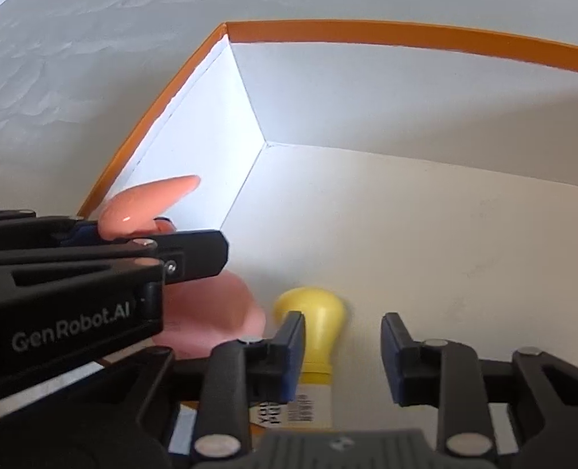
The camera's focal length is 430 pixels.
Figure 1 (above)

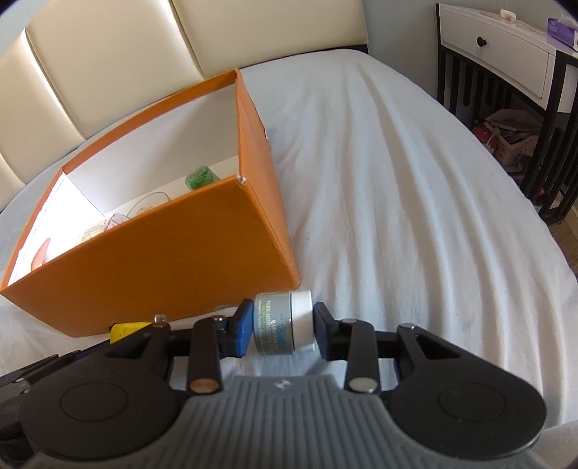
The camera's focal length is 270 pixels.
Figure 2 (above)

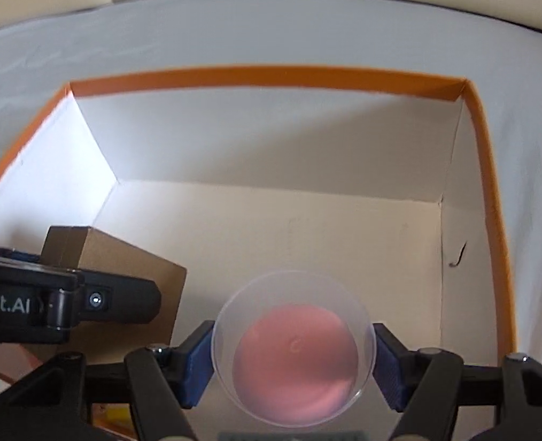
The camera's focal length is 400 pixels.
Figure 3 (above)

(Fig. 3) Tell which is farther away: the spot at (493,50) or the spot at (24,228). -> The spot at (493,50)
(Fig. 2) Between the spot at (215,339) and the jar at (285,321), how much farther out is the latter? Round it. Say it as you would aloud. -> Four centimetres
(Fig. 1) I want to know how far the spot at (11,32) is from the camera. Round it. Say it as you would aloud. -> Sixty-nine centimetres
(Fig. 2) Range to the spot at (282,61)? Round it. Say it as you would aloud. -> Fifty-two centimetres
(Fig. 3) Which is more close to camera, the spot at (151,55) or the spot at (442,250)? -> The spot at (442,250)
